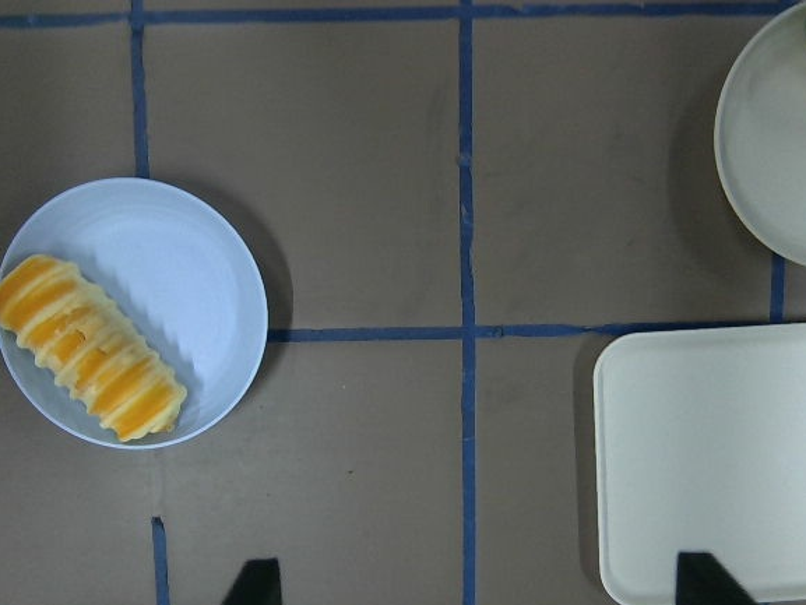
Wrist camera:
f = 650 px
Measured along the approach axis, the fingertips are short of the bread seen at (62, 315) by 0.301 m.
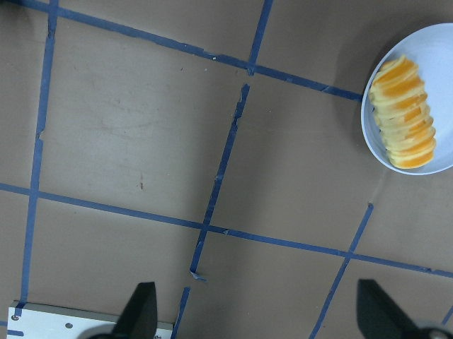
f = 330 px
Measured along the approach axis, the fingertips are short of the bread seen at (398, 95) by 0.252 m.
